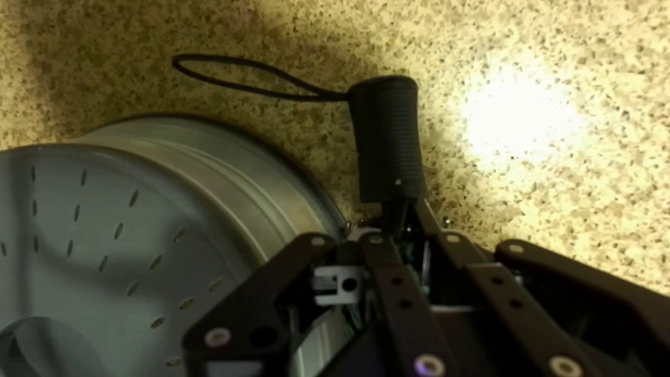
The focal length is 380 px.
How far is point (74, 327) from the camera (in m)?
0.153
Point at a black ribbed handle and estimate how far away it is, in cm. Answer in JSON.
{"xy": [382, 96], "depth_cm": 17.2}
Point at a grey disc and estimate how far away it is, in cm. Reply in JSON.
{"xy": [147, 218], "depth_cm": 14.8}
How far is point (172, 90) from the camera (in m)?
0.241
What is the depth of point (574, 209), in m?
0.198
